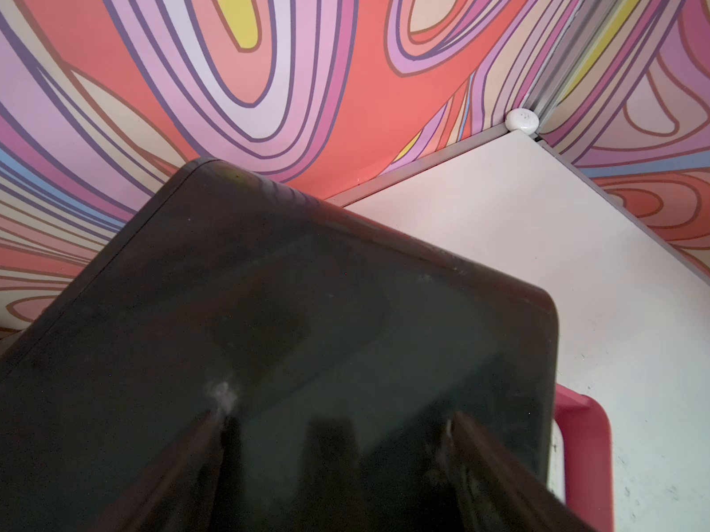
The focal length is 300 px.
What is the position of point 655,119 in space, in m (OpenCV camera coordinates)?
(0.395, -0.182, 0.422)

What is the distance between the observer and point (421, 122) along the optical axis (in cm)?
41.8

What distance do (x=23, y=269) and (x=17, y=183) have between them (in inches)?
3.54

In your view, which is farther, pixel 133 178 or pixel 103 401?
pixel 133 178

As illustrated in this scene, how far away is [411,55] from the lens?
32.9cm

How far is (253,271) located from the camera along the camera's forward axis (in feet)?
0.392

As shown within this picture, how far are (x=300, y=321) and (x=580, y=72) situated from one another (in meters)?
0.579

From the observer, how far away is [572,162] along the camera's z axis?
52.5 cm

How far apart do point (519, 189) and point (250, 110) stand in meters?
0.359

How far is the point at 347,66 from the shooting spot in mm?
296

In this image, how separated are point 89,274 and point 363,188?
1.137 ft

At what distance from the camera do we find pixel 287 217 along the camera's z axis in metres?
0.137

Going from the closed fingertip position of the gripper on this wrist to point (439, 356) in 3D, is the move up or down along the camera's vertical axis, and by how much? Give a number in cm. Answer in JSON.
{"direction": "up", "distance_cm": 1.9}

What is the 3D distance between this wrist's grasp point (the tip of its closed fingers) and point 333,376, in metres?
0.015

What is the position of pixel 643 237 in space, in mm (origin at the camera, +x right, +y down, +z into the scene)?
(362, -34, 403)

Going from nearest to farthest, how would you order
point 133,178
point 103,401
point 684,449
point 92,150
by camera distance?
point 103,401 → point 92,150 → point 133,178 → point 684,449

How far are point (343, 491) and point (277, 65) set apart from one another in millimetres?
292

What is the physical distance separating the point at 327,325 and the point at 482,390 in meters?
0.057

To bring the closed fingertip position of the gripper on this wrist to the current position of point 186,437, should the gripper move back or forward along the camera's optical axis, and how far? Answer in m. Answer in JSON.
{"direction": "back", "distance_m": 0.018}

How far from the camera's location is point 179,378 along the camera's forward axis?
9.6cm

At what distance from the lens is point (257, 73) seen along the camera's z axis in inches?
9.93

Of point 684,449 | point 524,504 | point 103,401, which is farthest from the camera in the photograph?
point 684,449

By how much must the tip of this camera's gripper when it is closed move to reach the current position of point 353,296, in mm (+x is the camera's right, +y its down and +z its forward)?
(6, -38, 22)

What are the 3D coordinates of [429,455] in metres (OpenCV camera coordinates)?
(0.023, 0.055, 0.096)

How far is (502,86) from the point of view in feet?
1.508

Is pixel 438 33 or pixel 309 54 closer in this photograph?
pixel 309 54

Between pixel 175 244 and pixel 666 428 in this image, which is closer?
pixel 175 244
